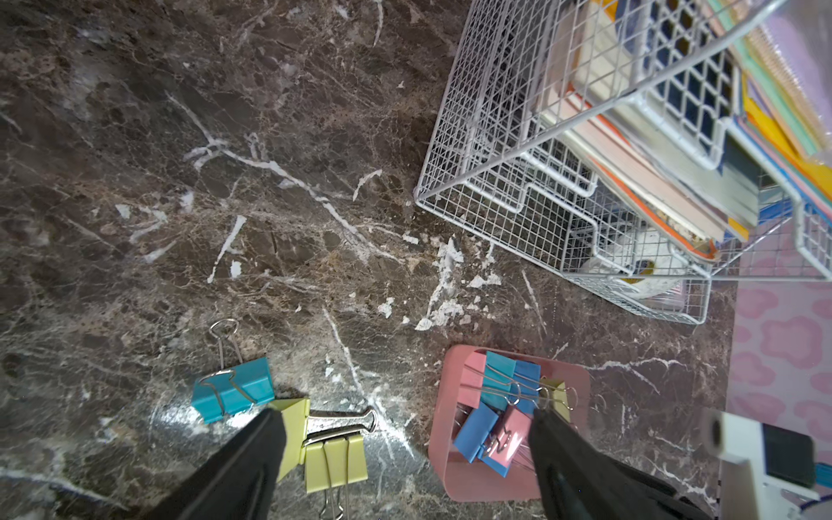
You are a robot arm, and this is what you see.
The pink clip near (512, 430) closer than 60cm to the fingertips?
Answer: Yes.
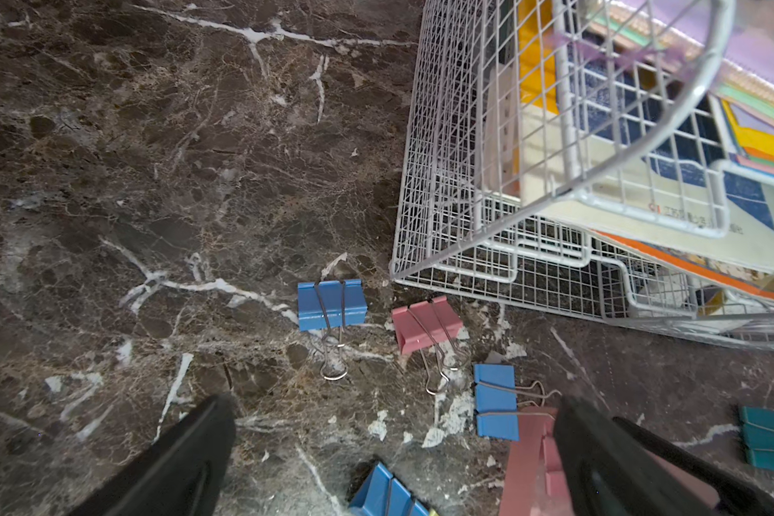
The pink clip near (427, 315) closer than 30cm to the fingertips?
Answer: Yes.
